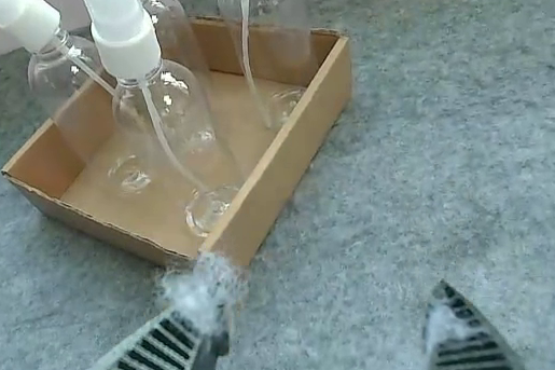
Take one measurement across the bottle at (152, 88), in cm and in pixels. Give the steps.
Real span ≈ 3.6 cm
Edges: (113, 112), (187, 69)
Span in the image = √((187 - 113)² + (112 - 69)²) = 86 px
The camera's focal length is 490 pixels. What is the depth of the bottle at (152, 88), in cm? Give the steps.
Distance from the camera = focal length × real span / span in the image = 490 × 3.6 / 86 = 20.5 cm
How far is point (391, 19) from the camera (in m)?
0.33
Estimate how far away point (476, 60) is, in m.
0.28
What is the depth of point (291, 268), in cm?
23.9
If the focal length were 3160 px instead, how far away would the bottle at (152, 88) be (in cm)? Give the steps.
Distance from the camera = focal length × real span / span in the image = 3160 × 3.6 / 86 = 132.3 cm
